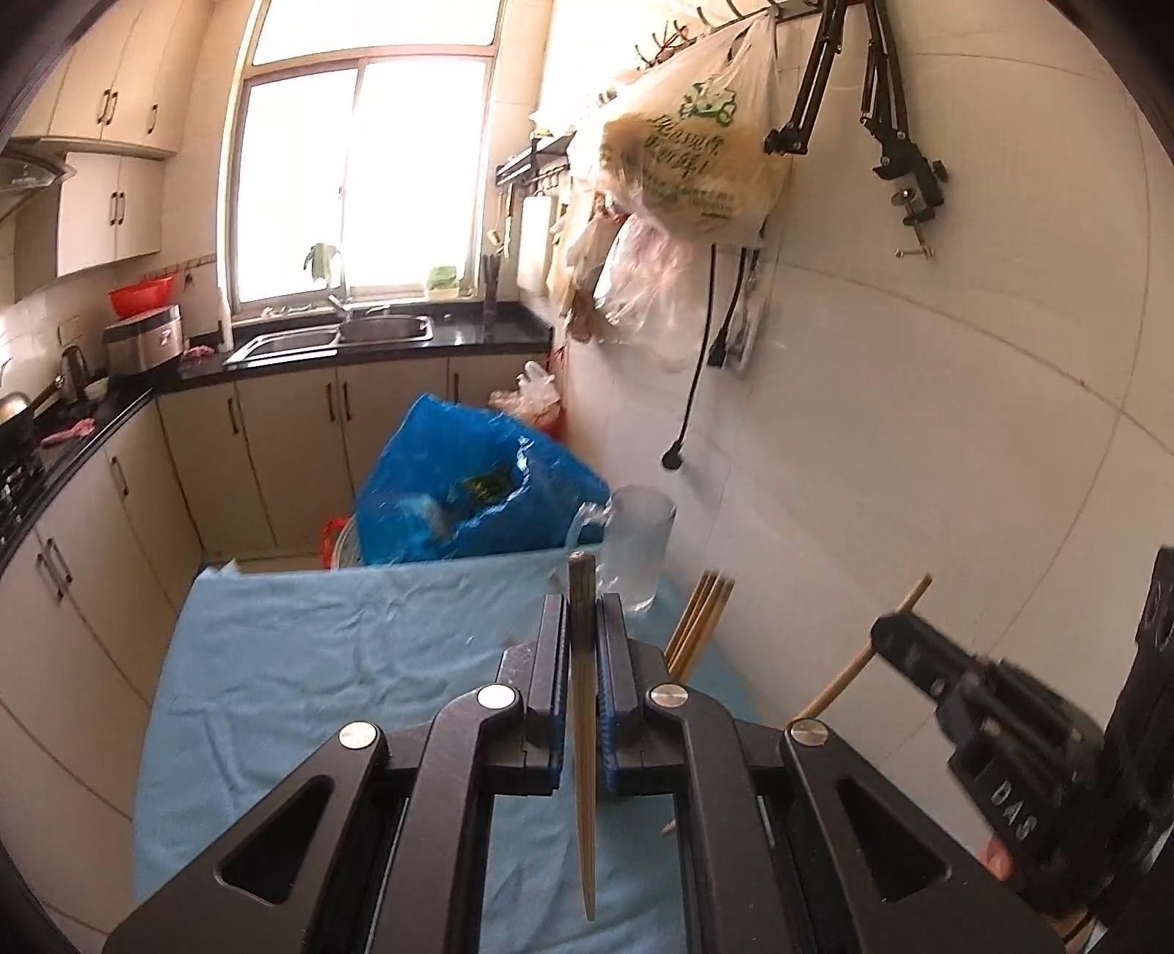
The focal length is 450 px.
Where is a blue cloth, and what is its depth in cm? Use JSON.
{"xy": [275, 660], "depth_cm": 41.2}
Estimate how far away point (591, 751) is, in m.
0.111
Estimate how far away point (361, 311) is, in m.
1.504
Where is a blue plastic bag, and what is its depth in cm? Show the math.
Pixel: (462, 481)
Opposite edges: (366, 483), (581, 463)
Span in the image = √((581 - 366)² + (483 - 463)²) = 216 px
Physical span ≈ 40.0 cm
Distance from the camera = focal length × physical span / span in the image = 450 × 40.0 / 216 = 83.3 cm
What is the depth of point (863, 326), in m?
0.390
